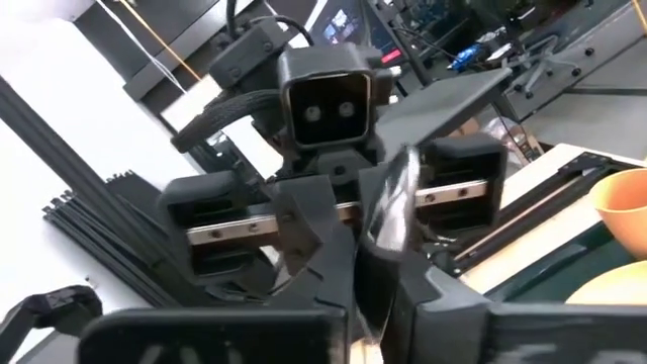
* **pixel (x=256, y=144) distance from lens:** 118 inches
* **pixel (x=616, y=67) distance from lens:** 99 inches
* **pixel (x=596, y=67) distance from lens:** 105 inches
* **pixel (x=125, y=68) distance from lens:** 127 inches
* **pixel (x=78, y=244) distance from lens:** 99 inches
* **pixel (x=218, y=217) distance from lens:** 7 inches
